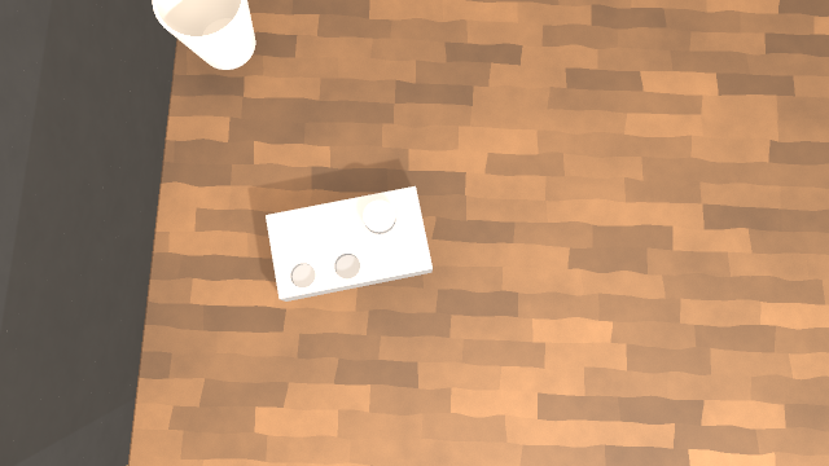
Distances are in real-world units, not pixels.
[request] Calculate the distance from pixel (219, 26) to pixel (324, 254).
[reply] 24.5 cm.
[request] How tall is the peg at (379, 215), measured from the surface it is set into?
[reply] 1.0 cm.
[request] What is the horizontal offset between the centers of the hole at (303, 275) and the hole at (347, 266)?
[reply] 3.7 cm.
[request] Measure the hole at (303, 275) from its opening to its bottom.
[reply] 0.7 cm.
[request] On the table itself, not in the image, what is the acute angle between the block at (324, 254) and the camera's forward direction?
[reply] 76 deg.
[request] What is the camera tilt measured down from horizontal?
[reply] 80 deg.
